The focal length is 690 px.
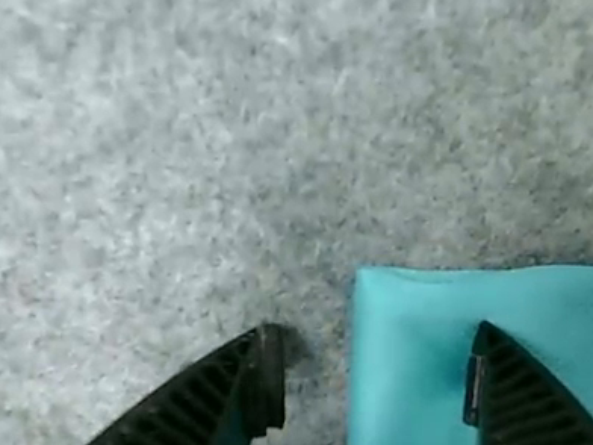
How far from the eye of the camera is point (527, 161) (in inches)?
4.51

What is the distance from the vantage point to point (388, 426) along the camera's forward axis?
121mm

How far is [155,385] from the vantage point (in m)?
0.123

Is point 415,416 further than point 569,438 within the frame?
Yes

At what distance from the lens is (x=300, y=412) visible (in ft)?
0.414

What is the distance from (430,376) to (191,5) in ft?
0.238

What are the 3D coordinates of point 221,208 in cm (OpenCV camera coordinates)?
(-1.2, -0.2, 11.4)

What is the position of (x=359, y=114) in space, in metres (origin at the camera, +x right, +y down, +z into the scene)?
(0.010, -0.017, 0.111)

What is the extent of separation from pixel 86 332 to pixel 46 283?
0.036 ft

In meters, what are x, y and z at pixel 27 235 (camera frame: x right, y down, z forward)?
(-0.044, 0.002, 0.115)

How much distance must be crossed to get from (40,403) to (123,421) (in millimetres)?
33

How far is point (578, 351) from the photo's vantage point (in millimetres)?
119

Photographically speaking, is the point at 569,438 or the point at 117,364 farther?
the point at 117,364

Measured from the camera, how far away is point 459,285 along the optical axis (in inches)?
4.60

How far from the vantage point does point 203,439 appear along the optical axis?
9.7 centimetres

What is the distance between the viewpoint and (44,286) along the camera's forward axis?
0.117 metres

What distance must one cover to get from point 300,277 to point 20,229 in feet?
0.154

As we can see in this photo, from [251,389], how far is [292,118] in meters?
0.044

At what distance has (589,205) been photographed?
0.386 feet
